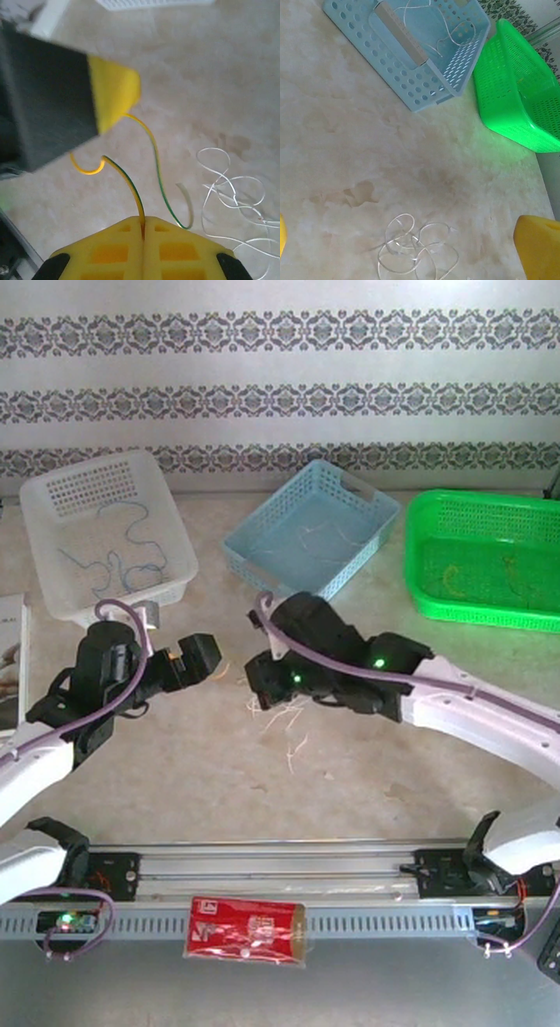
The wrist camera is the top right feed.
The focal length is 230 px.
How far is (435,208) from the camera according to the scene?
0.327 metres

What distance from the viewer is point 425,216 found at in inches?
12.18

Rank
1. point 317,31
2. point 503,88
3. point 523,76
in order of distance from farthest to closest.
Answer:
point 523,76, point 503,88, point 317,31

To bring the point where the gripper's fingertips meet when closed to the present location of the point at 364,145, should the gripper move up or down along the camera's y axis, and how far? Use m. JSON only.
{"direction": "up", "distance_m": 0.029}

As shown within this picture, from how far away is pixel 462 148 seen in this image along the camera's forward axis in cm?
42.3

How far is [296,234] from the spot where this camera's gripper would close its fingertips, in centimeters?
14.9

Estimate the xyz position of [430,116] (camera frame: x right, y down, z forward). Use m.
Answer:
(0.017, -0.039, 0.386)

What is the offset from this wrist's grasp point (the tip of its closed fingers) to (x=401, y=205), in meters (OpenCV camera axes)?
(-0.015, 0.047, 0.193)

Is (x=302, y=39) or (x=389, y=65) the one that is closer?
(x=302, y=39)

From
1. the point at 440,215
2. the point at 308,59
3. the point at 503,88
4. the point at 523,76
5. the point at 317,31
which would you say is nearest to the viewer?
the point at 308,59

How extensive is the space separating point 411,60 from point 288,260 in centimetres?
24.7

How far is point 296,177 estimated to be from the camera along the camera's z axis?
0.674 ft

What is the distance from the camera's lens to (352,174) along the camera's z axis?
9.84 inches

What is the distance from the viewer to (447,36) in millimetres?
505

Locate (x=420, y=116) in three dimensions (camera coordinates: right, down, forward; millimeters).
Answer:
(0, -37, 366)

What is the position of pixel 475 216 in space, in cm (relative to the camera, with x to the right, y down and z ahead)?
(9.2, 12.7, 38.9)

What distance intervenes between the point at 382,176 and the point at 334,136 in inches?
2.93

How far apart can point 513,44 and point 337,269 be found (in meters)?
0.594

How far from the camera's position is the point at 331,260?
206 millimetres

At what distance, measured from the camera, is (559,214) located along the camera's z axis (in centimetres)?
70.0

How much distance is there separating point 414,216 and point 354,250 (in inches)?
3.66

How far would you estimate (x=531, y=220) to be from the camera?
0.089 meters

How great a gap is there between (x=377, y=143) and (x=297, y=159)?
0.100 m

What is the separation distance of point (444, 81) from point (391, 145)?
0.345 feet

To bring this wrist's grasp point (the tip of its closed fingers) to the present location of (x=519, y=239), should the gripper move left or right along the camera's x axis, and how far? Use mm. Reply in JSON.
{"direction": "right", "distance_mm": 48}

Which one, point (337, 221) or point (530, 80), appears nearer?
point (337, 221)

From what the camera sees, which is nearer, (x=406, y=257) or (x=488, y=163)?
(x=406, y=257)
